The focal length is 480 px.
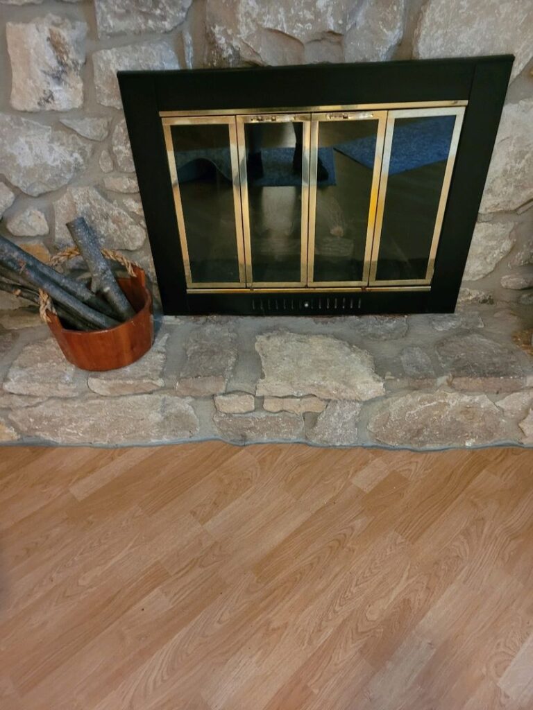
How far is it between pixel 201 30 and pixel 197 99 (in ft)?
0.51

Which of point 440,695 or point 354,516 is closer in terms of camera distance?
point 440,695

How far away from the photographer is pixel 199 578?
1.16 m

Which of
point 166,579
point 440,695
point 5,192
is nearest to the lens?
point 440,695

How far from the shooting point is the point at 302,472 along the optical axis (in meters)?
1.39

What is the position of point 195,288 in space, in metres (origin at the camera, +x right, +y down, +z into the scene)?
(-0.23, -0.22, 1.56)

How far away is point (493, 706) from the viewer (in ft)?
3.08

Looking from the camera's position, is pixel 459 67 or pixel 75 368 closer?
pixel 459 67

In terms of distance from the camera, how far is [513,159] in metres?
1.34

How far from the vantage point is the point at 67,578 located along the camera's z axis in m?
1.16

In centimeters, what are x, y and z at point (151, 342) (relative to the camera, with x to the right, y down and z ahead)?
(-35, -4, 147)

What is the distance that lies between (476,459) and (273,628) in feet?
2.48

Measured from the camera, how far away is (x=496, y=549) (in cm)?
119

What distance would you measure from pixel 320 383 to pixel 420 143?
0.70 m

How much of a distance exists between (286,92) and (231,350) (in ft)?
2.33

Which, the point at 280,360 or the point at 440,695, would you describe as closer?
the point at 440,695

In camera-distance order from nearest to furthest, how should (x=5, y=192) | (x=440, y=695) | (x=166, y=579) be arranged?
(x=440, y=695) < (x=166, y=579) < (x=5, y=192)

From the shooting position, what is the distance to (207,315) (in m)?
1.61

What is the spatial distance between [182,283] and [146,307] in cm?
21

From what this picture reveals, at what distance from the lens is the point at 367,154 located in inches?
51.8

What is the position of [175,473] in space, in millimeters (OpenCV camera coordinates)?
(-262, 344, 1398)

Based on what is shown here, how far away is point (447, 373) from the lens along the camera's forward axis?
53.1 inches

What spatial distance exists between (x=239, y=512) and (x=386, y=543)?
0.38 m
